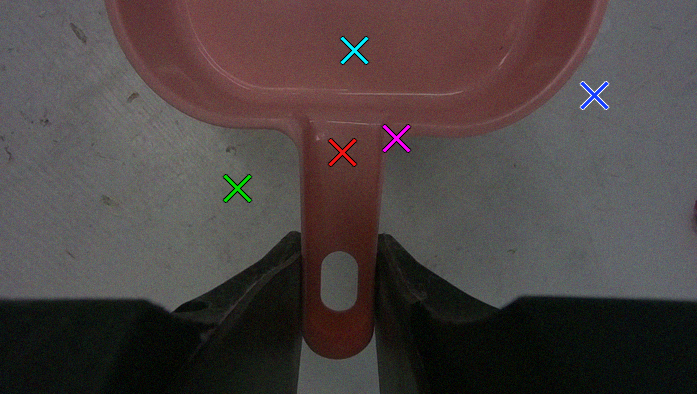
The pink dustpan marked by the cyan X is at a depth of 12.5 cm.
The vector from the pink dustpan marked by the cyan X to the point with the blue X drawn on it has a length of 20.8 cm.
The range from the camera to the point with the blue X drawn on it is 24.5 cm.
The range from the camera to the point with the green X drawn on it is 22.6 cm.
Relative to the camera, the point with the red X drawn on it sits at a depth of 11.1 cm.
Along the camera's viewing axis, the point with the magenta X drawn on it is 11.1 cm out.
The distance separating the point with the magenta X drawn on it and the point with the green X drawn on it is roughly 14.3 cm.
